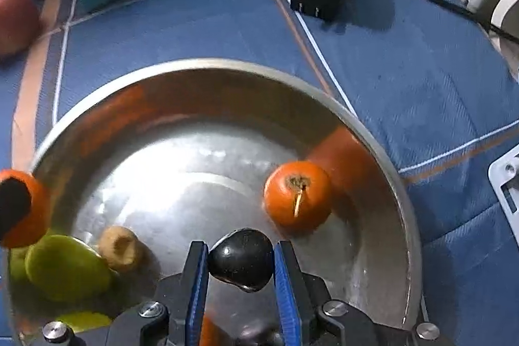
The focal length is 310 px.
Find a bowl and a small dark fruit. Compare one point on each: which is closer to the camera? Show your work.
Bowl: at (371, 147), depth ≈ 15.0 cm
Small dark fruit: at (242, 261), depth ≈ 11.6 cm
Depths: 11.6 < 15.0
Closer: small dark fruit
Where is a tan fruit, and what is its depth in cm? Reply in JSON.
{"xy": [122, 248], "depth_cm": 15.7}
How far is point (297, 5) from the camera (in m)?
0.22
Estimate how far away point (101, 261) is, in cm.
15.7
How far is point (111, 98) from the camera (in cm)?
17.8
